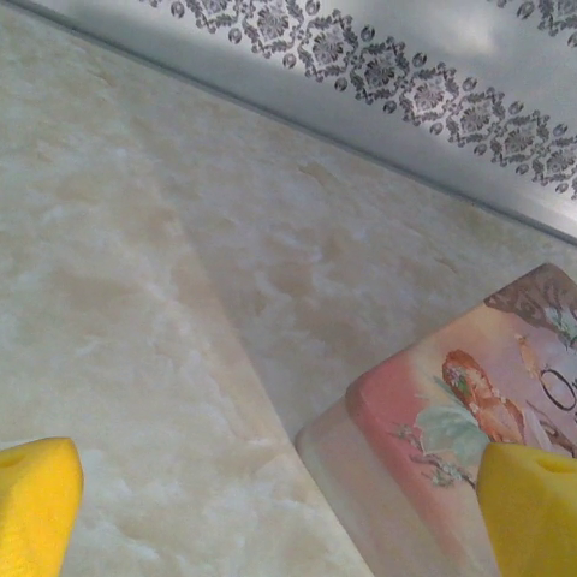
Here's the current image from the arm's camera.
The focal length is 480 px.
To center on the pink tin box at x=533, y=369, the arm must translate right.
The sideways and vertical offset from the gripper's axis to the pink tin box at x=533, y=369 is 0.158 m right and 0.099 m down.
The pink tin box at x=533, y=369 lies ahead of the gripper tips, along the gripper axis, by 0.173 m.
